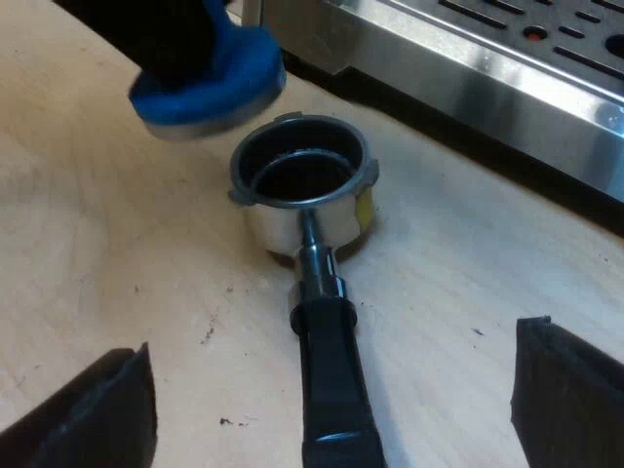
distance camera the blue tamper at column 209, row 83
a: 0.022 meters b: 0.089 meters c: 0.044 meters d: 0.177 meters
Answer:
d: 0.177 meters
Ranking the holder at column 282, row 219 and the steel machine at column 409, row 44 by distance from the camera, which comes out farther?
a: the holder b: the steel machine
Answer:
b: the steel machine
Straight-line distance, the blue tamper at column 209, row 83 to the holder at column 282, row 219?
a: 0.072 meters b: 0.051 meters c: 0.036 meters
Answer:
a: 0.072 meters
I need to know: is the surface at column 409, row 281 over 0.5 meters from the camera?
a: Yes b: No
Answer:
b: No
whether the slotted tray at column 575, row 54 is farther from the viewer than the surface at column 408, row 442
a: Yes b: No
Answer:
a: Yes
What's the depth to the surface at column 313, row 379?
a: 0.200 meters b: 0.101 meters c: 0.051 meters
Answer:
a: 0.200 meters
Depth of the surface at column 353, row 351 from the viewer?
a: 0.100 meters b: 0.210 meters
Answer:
b: 0.210 meters
